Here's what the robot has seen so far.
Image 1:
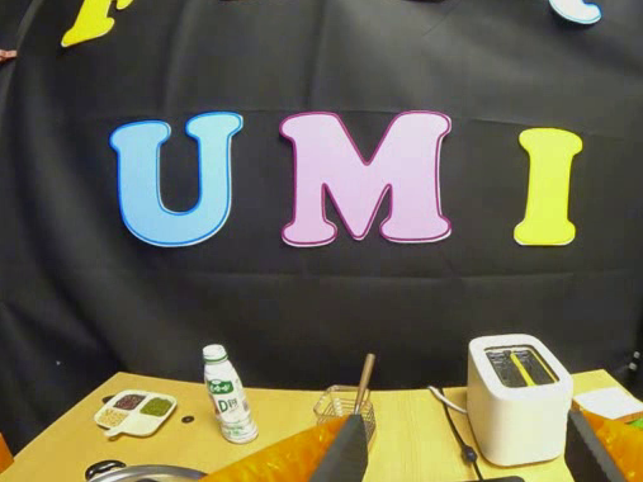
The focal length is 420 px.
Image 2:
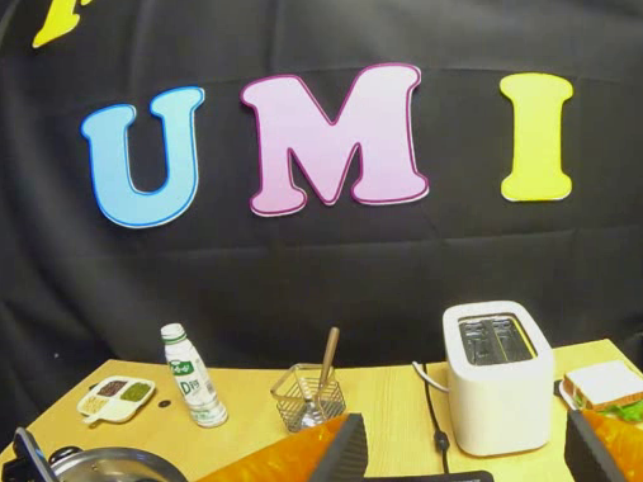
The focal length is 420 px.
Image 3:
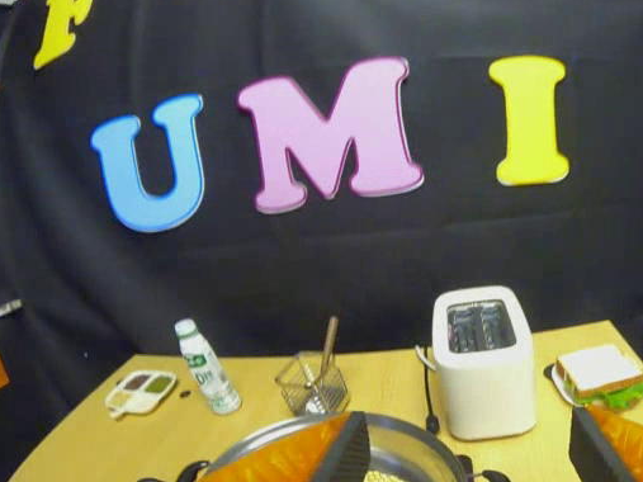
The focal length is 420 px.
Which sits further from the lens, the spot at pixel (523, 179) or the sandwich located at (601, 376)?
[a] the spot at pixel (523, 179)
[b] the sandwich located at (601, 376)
a
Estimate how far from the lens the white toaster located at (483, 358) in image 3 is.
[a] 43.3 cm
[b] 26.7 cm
a
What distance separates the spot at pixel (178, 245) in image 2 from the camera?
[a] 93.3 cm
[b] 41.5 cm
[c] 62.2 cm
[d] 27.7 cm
a
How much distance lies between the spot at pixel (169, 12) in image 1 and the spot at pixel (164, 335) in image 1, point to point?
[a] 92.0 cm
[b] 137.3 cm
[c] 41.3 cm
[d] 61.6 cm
a
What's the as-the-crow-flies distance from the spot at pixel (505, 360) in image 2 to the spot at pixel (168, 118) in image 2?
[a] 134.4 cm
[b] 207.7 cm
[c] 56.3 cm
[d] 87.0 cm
d
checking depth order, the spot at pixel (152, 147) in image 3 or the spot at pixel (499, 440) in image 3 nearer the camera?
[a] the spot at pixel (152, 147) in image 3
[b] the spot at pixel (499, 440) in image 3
b
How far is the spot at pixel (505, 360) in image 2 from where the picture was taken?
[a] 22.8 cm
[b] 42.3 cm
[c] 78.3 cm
b
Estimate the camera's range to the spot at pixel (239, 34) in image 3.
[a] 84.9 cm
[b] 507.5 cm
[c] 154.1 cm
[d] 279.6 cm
a
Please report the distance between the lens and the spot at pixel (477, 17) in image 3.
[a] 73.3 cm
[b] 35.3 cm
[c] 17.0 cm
a
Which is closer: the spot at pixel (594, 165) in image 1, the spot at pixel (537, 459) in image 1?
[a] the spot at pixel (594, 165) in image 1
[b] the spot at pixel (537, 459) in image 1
b
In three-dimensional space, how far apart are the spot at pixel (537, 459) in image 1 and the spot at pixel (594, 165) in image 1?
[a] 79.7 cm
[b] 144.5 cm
a
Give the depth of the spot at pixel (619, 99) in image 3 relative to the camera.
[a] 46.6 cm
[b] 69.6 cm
b
